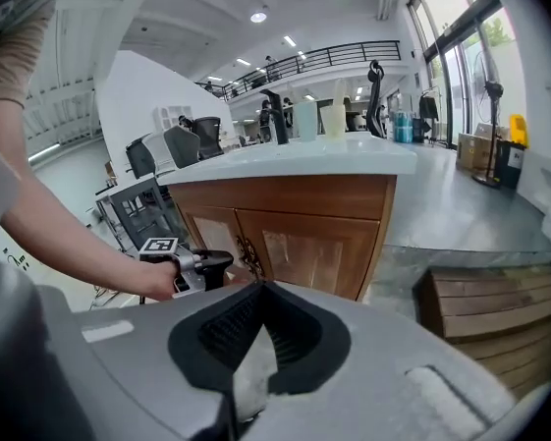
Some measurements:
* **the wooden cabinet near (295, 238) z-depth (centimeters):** 30
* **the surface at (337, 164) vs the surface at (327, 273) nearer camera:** surface at (337, 164)
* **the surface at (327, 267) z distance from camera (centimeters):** 30
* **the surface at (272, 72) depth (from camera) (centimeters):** 427
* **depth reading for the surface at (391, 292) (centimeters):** 67
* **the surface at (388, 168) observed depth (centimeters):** 15
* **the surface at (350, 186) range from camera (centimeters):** 20
